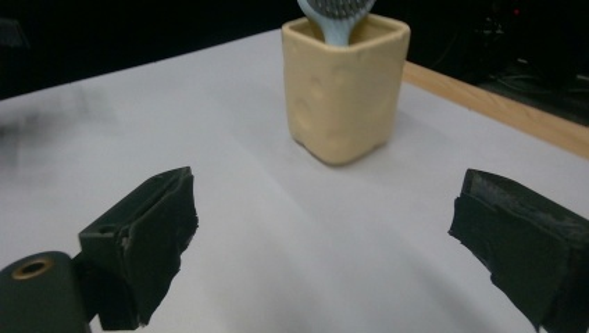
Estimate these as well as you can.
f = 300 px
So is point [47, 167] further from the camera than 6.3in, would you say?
yes
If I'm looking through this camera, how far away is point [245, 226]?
approx. 23cm
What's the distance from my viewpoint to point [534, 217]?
approx. 6cm
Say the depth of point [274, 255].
approx. 21cm
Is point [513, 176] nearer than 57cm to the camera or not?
yes
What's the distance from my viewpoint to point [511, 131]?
approx. 31cm
